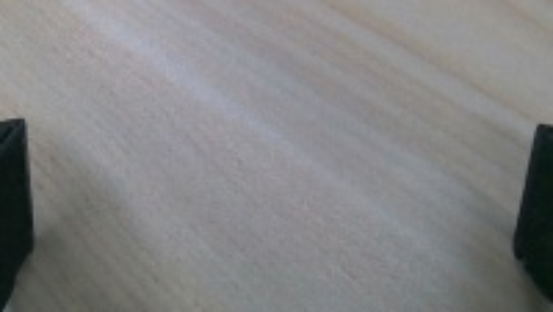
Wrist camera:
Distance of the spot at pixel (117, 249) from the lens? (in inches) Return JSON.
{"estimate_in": 4.0}
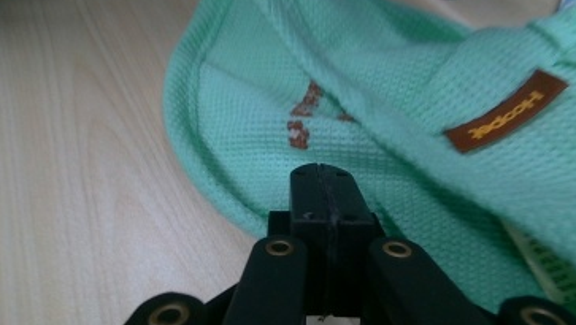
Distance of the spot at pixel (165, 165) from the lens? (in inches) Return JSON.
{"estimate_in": 5.3}
